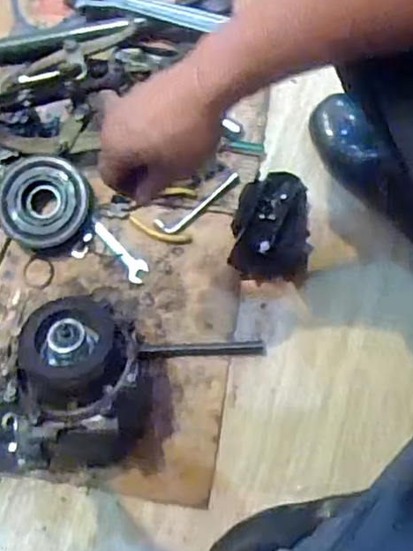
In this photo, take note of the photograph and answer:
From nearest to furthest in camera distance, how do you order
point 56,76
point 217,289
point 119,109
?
point 119,109 < point 56,76 < point 217,289

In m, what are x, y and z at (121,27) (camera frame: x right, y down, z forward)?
(-0.109, -0.318, 0.766)

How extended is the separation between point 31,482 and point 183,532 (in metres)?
0.182

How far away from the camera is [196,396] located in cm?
74.5

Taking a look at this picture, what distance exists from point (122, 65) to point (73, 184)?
0.178 metres

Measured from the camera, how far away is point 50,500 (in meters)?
0.734

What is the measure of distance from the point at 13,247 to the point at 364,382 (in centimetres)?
45.4

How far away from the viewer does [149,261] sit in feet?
2.513

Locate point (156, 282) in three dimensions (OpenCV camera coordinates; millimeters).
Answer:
(-61, 7, 761)

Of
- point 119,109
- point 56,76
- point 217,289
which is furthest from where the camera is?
point 217,289

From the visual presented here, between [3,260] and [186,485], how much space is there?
0.345 meters

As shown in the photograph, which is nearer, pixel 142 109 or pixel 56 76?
pixel 142 109

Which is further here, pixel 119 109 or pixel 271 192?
pixel 271 192

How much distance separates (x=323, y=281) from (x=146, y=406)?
0.261 m

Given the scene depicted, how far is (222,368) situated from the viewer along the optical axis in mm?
745

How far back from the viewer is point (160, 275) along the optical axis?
0.762m

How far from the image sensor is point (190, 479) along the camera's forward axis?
0.729 meters

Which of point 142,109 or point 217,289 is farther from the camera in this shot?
point 217,289

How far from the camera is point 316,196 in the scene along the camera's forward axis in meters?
0.830

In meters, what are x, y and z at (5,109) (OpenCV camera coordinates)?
(-0.253, -0.208, 0.758)

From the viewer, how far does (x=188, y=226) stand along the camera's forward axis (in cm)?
76.2

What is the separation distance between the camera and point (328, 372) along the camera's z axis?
75.5 cm

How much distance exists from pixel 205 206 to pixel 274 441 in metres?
0.289
